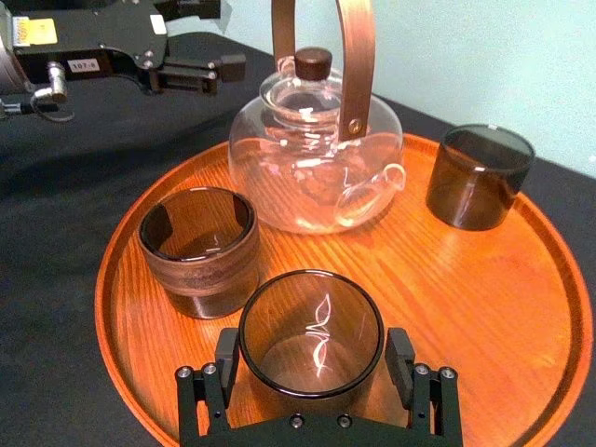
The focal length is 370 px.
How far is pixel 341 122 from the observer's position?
22.6 centimetres

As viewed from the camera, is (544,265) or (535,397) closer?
(535,397)

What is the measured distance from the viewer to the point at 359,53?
0.20 meters

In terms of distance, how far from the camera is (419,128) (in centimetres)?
42.3

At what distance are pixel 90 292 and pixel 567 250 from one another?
1.104ft

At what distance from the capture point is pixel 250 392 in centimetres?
19.2

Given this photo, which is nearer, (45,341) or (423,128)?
(45,341)

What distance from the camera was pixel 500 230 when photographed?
0.29m

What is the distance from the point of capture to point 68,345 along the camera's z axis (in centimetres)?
22.9

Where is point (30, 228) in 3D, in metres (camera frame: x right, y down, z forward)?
(-0.232, 0.000, 0.312)

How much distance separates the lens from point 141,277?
262 millimetres

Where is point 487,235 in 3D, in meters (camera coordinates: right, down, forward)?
(0.146, 0.005, 0.285)

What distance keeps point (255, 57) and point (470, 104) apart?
1.216 ft

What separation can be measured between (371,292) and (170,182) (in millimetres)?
206

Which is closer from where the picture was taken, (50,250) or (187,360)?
(187,360)

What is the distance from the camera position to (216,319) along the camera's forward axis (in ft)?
0.78

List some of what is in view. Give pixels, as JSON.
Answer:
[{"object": "glass", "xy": [313, 340]}]

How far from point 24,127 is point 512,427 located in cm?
56.8
